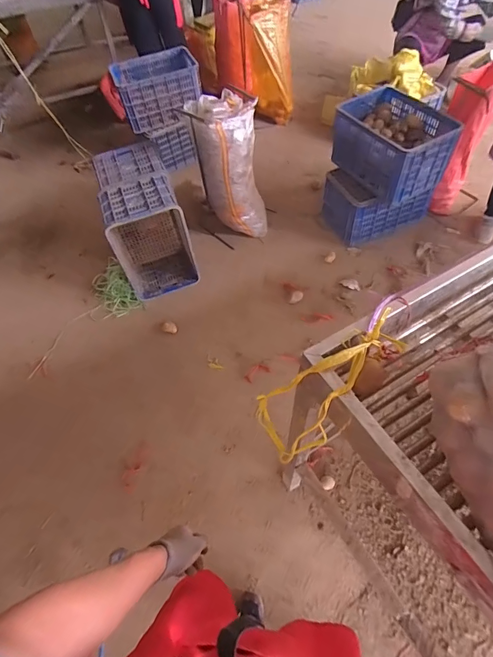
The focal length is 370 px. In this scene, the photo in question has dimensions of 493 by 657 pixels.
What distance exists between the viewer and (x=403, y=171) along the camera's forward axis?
1.640 metres

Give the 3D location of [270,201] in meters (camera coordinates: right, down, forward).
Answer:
(0.155, -0.819, 2.370)

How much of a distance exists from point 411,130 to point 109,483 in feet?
6.767

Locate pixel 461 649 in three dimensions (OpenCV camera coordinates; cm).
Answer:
(65.4, 97.7, 111.8)

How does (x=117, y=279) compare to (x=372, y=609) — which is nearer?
(x=372, y=609)

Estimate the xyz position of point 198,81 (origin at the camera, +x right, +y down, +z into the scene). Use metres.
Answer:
(-0.303, -1.545, 2.305)

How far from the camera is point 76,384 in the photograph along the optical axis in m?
1.681

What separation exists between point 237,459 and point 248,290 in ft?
2.835

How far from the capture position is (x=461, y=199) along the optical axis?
2.089 meters

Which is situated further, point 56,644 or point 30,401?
point 30,401

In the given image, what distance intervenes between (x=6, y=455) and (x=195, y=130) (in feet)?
5.324

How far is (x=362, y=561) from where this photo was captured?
3.302 ft

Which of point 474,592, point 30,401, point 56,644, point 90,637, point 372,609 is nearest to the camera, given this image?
point 56,644

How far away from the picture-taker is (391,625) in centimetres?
116.1

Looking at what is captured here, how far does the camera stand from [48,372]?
5.552ft

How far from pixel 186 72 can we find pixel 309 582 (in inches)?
106.06

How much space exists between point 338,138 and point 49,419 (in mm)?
1929

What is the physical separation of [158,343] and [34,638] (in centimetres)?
148.0

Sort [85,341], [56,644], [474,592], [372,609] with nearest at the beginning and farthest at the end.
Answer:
[56,644] < [474,592] < [372,609] < [85,341]

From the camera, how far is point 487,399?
51.1 cm

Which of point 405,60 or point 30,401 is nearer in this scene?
point 30,401

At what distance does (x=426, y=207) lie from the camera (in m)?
1.968

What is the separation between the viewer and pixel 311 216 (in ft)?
7.455
